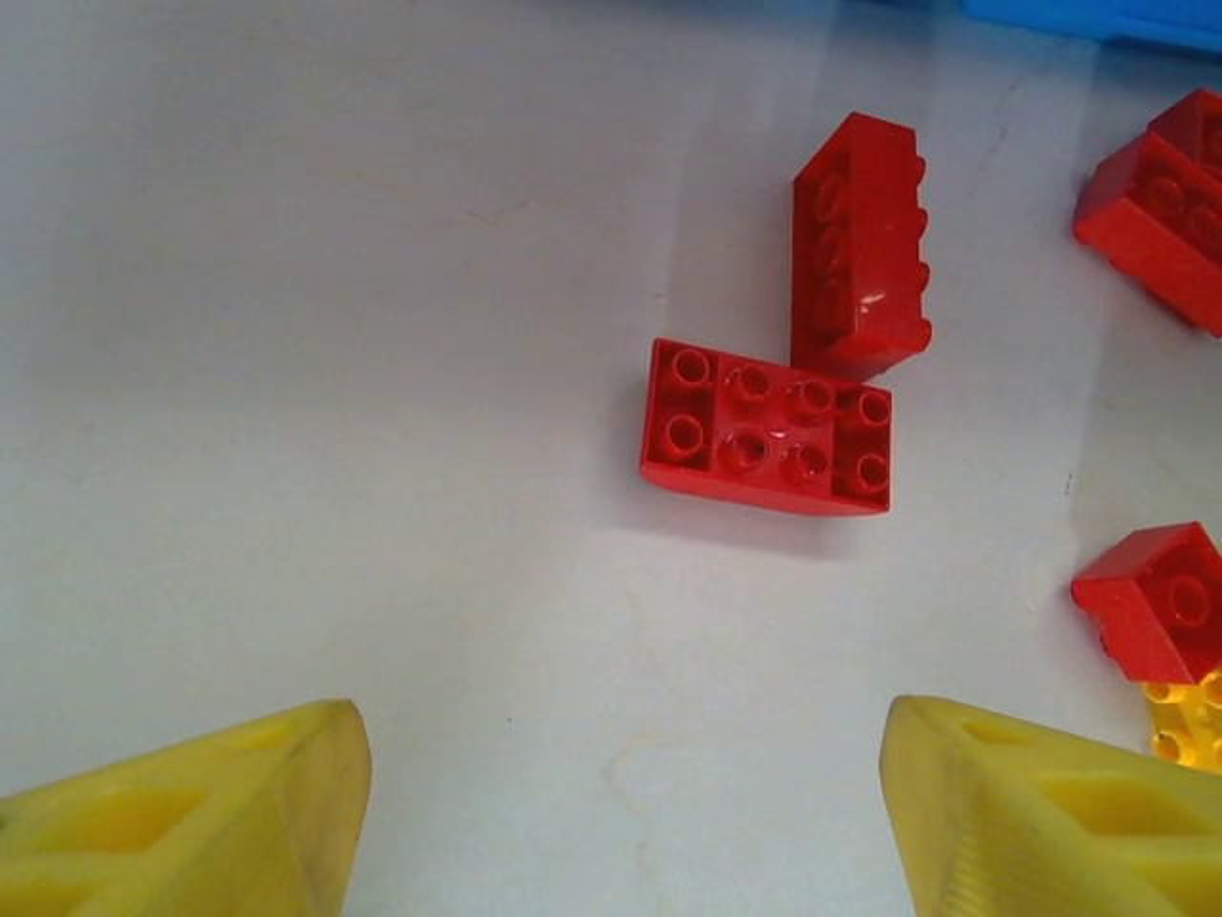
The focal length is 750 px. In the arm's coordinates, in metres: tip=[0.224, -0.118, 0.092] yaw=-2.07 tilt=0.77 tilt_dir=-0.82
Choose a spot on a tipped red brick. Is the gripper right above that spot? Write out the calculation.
Tipped red brick: at (863, 247)
Where the gripper would land: (521, 707)
Gap right in the picture ≈ 0.075 m
Gap up in the picture ≈ 0.106 m
Picture right, in the arm's axes = (cos(yaw), sin(yaw)) = (cos(-2.07), sin(-2.07)) = (-0.479, -0.878)
Picture up, in the arm's axes = (-sin(yaw), cos(yaw)) = (0.878, -0.479)
Move = gap right × picture right + gap up × picture up = 0.075 × (-0.479, -0.878) + 0.106 × (0.878, -0.479) = (0.057, -0.117) m
Goal = tip + move = (0.224, -0.118) + (0.057, -0.117) = (0.281, -0.235) m
Length of the move = √(0.057² + (-0.117)²) = 0.130 m
Lined up (within 0.02 m)? 0.130 ≥ 0.02, so no
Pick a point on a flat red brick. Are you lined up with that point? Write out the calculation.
Flat red brick: at (768, 426)
Where the gripper would land: (521, 707)
Gap right in the picture ≈ 0.053 m
Gap up in the picture ≈ 0.062 m
Picture right, in the arm's axes = (cos(yaw), sin(yaw)) = (cos(-2.07), sin(-2.07)) = (-0.479, -0.878)
Picture up, in the arm's axes = (-sin(yaw), cos(yaw)) = (0.878, -0.479)
Move = gap right × picture right + gap up × picture up = 0.053 × (-0.479, -0.878) + 0.062 × (0.878, -0.479) = (0.029, -0.076) m
Goal = tip + move = (0.224, -0.118) + (0.029, -0.076) = (0.253, -0.194) m
Length of the move = √(0.029² + (-0.076)²) = 0.081 m
Lined up (within 0.02 m)? 0.081 ≥ 0.02, so no
